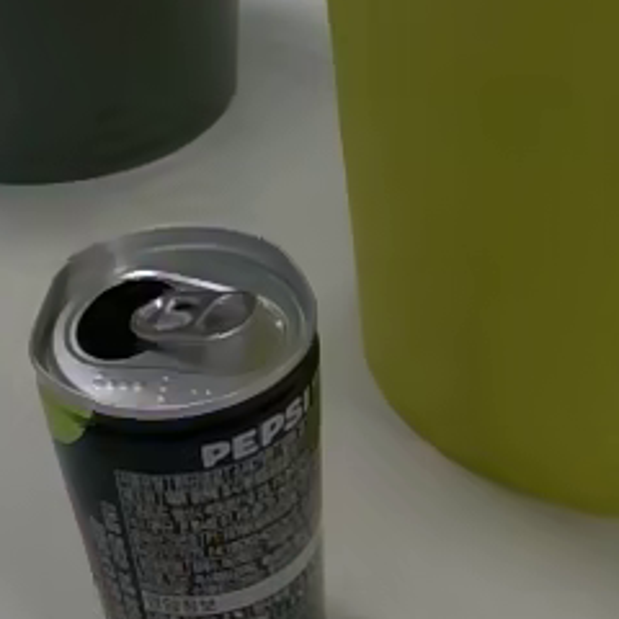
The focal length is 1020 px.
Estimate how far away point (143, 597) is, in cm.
20.0
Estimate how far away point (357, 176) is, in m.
0.266
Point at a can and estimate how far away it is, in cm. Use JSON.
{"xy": [186, 478], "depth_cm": 17.2}
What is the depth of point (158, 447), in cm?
16.8
